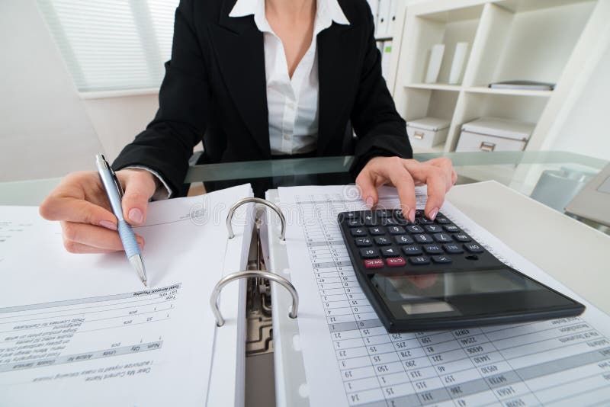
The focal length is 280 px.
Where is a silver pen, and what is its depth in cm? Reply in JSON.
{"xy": [118, 212], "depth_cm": 23.6}
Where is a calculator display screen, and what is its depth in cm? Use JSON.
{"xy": [463, 293], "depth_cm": 18.0}
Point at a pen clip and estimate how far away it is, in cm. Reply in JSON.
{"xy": [113, 176], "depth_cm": 25.3}
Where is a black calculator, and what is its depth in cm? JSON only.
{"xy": [441, 276], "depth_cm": 19.5}
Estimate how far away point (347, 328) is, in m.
0.173
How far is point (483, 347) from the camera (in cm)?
16.8
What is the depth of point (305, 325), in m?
0.172
